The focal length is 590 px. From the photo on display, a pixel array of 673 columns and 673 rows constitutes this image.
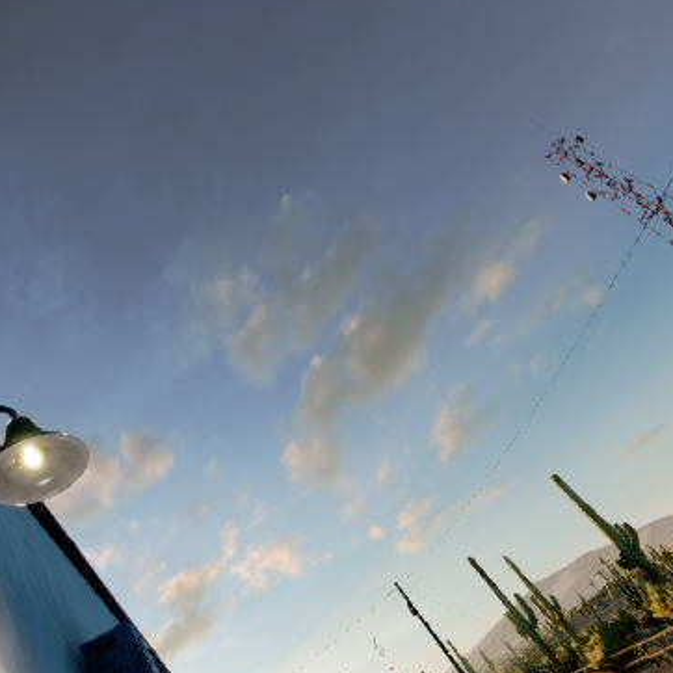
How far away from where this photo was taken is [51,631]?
11.0 feet

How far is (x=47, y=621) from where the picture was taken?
3.37 m

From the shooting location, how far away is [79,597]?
5018 millimetres

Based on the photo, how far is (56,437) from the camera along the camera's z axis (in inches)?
91.9

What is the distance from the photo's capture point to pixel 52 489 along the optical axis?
2482 mm

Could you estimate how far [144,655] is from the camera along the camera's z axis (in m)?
3.81

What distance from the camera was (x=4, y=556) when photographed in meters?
3.14

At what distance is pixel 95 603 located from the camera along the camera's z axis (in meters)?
5.92

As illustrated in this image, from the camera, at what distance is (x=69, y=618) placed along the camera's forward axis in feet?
13.5
